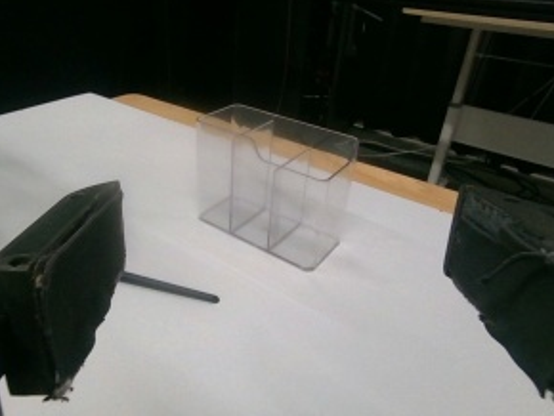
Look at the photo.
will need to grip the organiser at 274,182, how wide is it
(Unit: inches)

5 in

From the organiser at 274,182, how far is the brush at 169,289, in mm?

Approximately 115 mm.

